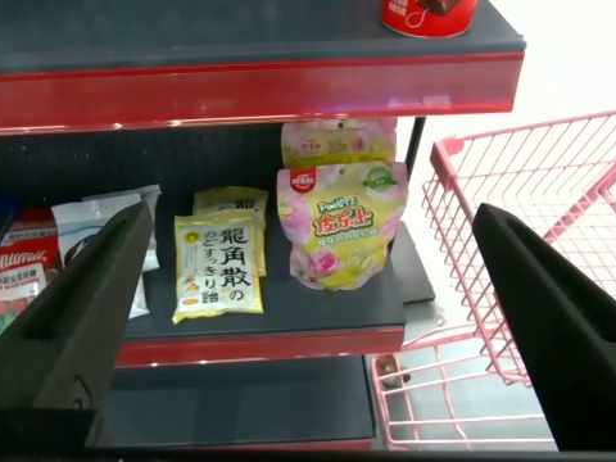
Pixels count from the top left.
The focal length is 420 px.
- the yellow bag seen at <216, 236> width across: 12.0 centimetres.
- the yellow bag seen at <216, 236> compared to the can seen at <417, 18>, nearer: The can.
